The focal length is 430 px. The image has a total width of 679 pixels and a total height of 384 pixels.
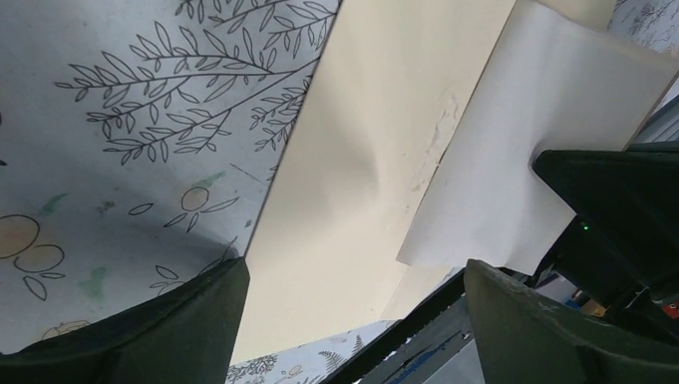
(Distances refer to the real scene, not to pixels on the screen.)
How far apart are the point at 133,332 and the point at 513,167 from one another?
0.600 feet

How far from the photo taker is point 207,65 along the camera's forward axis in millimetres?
104

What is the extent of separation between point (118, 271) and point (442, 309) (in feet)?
0.818

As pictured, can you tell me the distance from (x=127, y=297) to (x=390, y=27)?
11.4cm

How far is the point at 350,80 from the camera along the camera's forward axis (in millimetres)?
133

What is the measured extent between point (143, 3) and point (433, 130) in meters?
0.116

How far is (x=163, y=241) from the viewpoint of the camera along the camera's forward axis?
0.126 m

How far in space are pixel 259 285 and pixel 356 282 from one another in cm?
6.0

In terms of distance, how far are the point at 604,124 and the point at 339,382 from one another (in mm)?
227

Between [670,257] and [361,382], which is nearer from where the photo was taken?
[670,257]

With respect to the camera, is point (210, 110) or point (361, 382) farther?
point (361, 382)

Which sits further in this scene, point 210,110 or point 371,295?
point 371,295

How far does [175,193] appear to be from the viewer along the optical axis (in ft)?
0.391

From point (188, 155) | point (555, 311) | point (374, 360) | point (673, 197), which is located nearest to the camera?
point (555, 311)

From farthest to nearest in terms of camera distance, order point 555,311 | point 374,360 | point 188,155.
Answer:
point 374,360 > point 188,155 > point 555,311

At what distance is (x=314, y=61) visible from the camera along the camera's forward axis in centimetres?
12.2

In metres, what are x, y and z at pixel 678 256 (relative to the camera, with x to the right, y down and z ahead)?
(0.157, 0.030, 0.188)

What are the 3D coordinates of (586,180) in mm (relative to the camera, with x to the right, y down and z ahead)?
(119, -6, 201)

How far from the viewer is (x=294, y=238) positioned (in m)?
0.162

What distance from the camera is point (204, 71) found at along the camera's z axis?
0.105 metres

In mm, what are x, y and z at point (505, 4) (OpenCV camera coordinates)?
(60, -68, 155)

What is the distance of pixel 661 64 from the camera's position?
0.173 metres

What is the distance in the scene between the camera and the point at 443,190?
20.2cm
